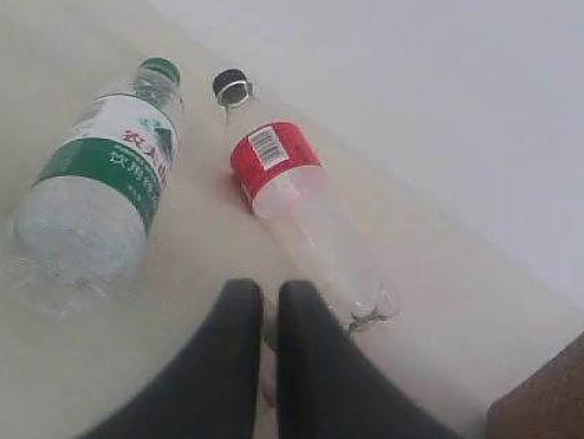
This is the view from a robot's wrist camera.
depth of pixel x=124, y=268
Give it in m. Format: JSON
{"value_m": 0.337}
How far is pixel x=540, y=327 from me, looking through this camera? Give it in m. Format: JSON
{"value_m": 0.731}
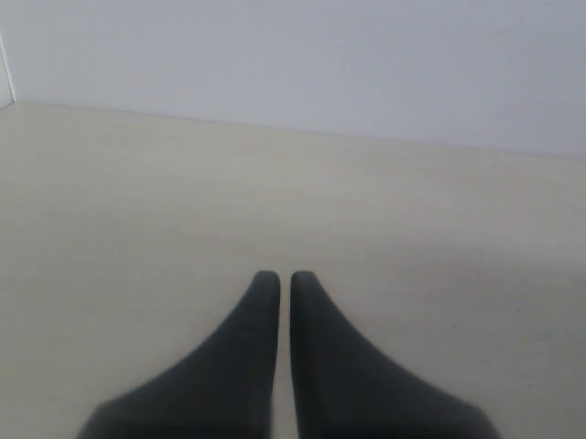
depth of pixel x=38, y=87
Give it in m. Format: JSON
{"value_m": 0.701}
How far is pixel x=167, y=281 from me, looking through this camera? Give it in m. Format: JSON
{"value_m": 0.393}
